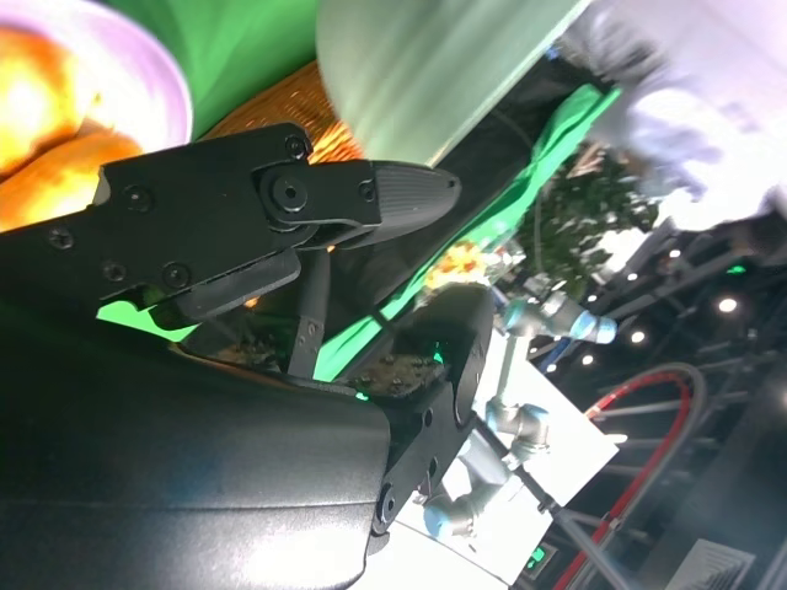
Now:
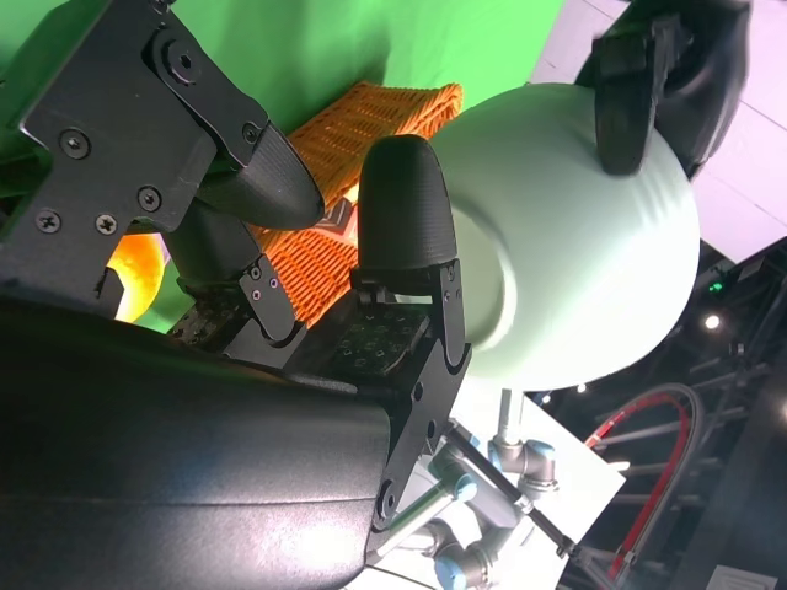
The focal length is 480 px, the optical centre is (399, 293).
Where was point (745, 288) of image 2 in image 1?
[768, 273]
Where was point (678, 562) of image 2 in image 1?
[661, 533]
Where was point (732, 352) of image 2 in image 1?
[742, 336]
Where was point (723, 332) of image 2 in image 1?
[738, 316]
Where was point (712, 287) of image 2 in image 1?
[732, 269]
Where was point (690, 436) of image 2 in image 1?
[689, 416]
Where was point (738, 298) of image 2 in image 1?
[758, 282]
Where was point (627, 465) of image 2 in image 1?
[624, 438]
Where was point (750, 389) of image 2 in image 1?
[756, 374]
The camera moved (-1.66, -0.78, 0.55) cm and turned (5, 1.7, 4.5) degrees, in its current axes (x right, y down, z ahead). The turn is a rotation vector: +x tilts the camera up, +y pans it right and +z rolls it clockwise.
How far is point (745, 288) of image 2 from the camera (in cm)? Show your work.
Match in image 1: (768, 273)
Lens distortion: small
Corrected for the turn = (768, 273) rotated by (-5, -1.7, -4.5) degrees = (744, 287)
Parallax in x = 744 − 745 = -1 px, too small to triangulate
Depth by eye ≈ 493.4 cm
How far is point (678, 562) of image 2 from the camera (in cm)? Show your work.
Match in image 1: (661, 533)
Lens distortion: small
Corrected for the turn = (661, 533) rotated by (-5, -1.7, -4.5) degrees = (675, 561)
Parallax in x = 675 − 678 = -3 px, too small to triangulate
Depth by eye ≈ 350.6 cm
